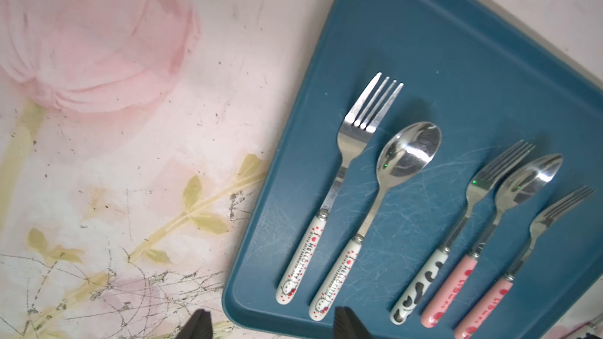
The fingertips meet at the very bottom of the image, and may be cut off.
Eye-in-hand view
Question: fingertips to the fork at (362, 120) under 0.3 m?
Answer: Yep

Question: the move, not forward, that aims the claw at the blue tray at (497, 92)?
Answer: Right by 0.16 m and up by 0.06 m

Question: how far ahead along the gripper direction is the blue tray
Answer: 0.12 m

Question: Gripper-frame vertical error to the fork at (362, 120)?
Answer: Up by 0.05 m

